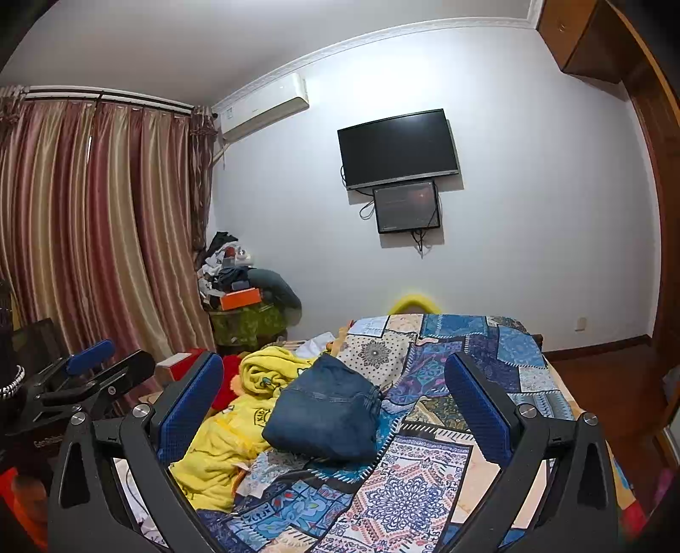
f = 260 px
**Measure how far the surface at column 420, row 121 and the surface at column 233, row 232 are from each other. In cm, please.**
179.6 cm

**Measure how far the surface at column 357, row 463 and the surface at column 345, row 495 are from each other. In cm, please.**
7.9 cm

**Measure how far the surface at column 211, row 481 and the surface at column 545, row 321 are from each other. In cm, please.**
186.7 cm

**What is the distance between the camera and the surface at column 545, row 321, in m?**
1.253 m

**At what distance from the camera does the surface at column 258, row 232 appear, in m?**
2.116 m

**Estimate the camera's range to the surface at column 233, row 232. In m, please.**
2.250 m

